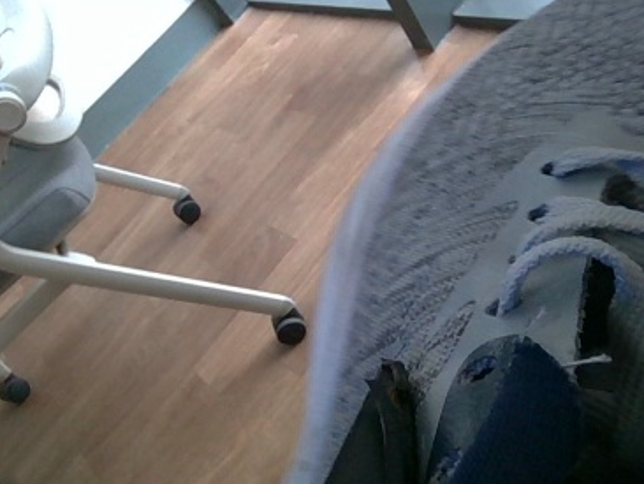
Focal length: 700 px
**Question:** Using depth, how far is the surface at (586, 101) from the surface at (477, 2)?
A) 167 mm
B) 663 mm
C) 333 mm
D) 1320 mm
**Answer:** D

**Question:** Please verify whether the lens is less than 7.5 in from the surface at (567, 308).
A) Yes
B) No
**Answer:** A

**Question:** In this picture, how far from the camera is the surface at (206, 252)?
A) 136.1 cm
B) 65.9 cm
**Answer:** A

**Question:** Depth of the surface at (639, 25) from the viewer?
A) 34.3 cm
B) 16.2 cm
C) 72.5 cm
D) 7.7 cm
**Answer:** B

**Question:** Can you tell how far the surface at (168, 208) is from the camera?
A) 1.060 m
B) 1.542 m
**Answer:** B

